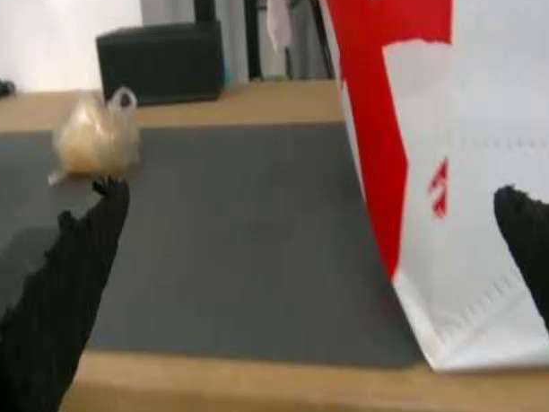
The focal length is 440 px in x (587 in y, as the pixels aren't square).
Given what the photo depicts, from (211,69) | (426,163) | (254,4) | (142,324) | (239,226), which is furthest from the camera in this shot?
(254,4)

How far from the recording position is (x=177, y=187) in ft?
1.60

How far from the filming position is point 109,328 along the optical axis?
30.3 centimetres

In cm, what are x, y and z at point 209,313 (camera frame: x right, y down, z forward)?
(-4.5, 5.6, 30.5)

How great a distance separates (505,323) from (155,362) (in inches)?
7.98

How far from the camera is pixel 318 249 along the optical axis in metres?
0.36

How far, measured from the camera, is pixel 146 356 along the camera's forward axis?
277 mm

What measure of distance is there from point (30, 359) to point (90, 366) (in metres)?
0.22

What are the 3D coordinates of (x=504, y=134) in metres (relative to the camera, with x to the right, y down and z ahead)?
(0.110, -0.026, 0.208)

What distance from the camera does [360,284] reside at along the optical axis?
0.31 m

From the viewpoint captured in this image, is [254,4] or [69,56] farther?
[254,4]

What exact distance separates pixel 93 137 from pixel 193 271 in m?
0.24

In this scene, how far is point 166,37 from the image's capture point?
2.470 ft

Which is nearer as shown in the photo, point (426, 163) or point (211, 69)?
point (426, 163)

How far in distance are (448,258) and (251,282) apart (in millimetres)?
149

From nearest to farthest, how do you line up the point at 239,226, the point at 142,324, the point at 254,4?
the point at 142,324 → the point at 239,226 → the point at 254,4

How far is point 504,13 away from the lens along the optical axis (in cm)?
19.5

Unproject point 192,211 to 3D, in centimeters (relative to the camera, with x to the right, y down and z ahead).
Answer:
(-8.2, 0.4, 43.4)

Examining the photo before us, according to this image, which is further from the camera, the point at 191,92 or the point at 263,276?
the point at 191,92

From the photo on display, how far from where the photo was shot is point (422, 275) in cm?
23.8

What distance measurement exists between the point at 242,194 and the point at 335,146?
0.469ft

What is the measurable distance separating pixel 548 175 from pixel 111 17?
88.7 cm

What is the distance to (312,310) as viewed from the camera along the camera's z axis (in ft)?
0.98
